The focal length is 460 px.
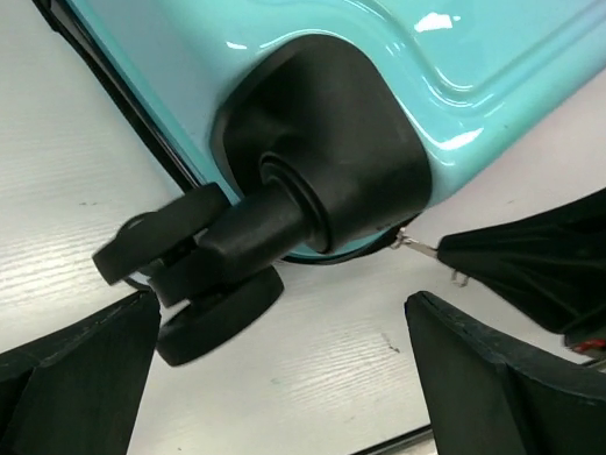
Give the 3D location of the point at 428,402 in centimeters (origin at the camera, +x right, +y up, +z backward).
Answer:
(3.6, -5.0, -12.5)

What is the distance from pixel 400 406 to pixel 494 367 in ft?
1.087

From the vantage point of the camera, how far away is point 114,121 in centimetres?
34.6

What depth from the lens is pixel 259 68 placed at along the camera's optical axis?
0.550ft

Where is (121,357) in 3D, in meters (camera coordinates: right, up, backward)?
(-0.047, -0.034, -0.114)

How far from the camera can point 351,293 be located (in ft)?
1.273

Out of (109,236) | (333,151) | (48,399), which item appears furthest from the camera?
(109,236)

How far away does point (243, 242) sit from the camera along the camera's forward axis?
162mm

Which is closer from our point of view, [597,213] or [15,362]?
[15,362]

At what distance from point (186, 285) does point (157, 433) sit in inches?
7.93

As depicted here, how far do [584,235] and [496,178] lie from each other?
238mm

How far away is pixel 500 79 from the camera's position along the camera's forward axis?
18.9 cm

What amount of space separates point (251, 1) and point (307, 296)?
0.831ft

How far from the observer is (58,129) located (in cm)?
33.1

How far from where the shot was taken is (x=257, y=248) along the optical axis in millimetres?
163

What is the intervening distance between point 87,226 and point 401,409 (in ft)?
0.976

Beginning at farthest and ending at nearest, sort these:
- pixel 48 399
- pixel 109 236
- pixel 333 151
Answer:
pixel 109 236, pixel 333 151, pixel 48 399

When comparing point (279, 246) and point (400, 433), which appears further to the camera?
point (400, 433)

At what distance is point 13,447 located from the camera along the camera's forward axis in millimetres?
71

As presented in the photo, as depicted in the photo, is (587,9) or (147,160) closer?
(587,9)

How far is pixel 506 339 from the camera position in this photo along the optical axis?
0.095 m

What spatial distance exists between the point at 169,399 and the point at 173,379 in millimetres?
14

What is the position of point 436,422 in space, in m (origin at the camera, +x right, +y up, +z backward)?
(0.036, -0.053, -0.118)
